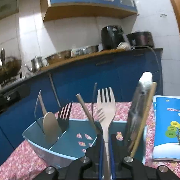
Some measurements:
| camera depth of the pale spoon at (50, 126) | 15 cm |
| camera depth of the point at (100, 150) | 8 cm |
| the silvery utensil at (139, 109) z distance from camera | 11 cm |
| depth reading for the pale fork at (106, 107) | 17 cm |
| farthest of the point at (15, 119) and the dark fork at (64, 115) | the point at (15, 119) |
